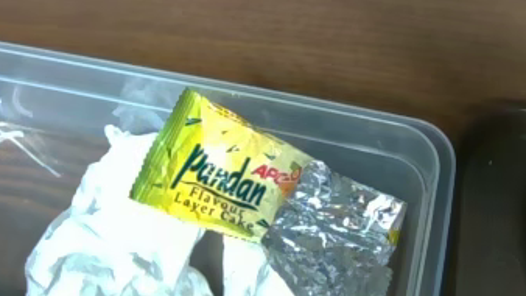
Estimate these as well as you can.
1. Does the yellow-green snack packet have a width larger than 100 mm? True or false?
false
2. For the white napkin located at (108, 260) to end up at the yellow-green snack packet, does it shift right or left?
right
3. Using the white napkin located at (108, 260) as the anchor, which vertical direction in the image is the yellow-green snack packet? Answer up or down.
up
